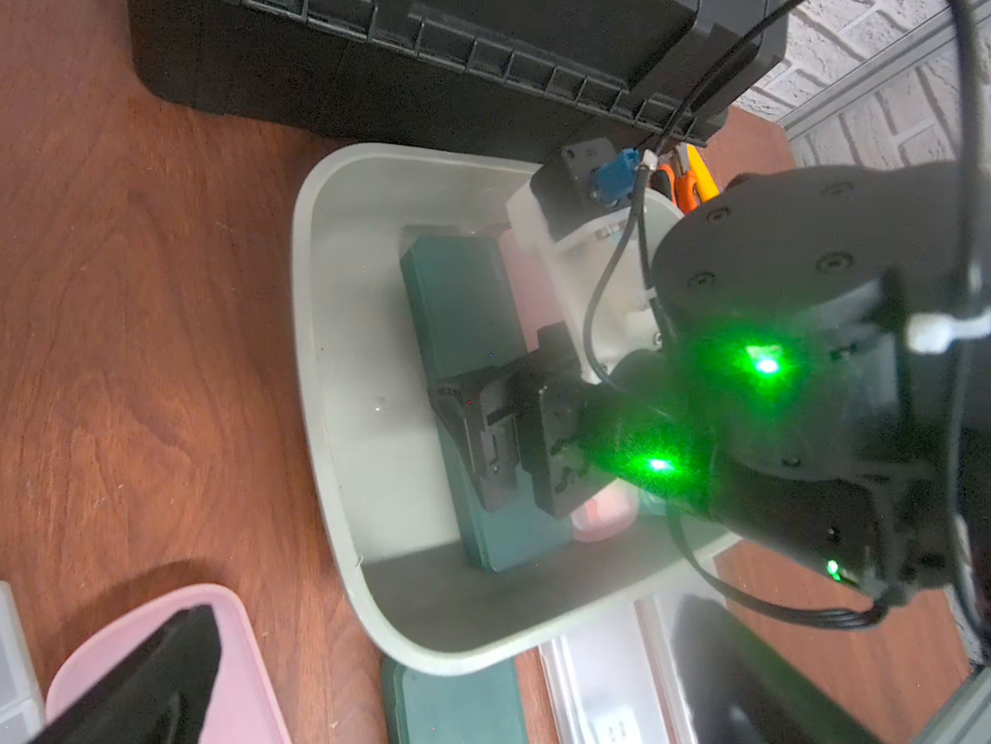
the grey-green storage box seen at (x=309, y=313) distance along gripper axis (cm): 14.8
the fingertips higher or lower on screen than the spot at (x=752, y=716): higher
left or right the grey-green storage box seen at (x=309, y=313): left
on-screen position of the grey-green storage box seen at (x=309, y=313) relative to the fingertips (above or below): above
